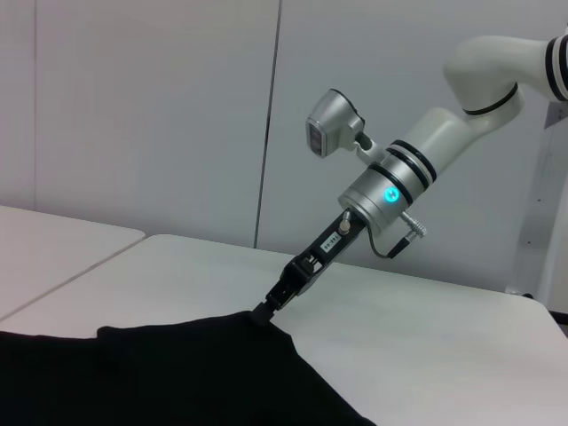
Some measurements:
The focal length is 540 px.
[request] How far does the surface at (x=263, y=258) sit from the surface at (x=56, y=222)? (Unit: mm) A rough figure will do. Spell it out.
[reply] three hundred thirty-one millimetres
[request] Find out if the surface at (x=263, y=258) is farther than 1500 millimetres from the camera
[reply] nope
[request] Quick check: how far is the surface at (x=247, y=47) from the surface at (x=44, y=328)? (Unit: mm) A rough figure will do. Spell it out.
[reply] four hundred eighty-one millimetres
